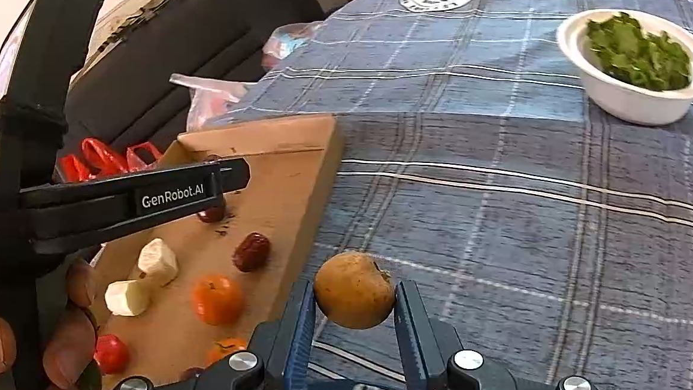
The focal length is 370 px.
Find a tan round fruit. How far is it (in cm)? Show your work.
Location: (356, 290)
Edges: (327, 317), (378, 268)
Size in pixels = √((378 - 327)² + (317 - 268)²) = 71 px
True size ≈ 2.3 cm
Distance from the camera = focal length × true size / size in pixels = 370 × 2.3 / 71 = 12.0 cm
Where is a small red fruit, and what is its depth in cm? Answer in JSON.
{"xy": [110, 353], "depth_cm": 22.5}
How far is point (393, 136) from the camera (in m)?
0.315
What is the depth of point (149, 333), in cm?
25.2
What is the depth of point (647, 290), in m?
0.155
